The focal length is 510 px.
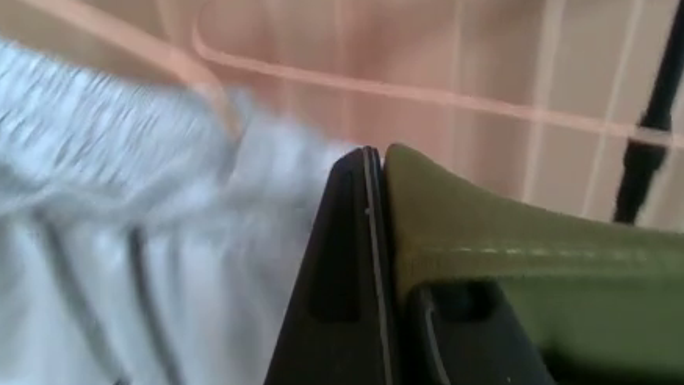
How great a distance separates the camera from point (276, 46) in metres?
0.53

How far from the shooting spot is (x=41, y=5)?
0.43 metres

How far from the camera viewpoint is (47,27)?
1.457 feet

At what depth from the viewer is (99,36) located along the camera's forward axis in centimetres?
46.5

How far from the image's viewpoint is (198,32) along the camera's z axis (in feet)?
1.60

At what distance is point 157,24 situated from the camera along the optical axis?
468mm

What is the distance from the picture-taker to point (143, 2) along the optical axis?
1.476 ft

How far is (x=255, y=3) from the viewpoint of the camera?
497mm

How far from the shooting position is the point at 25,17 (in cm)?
43.4
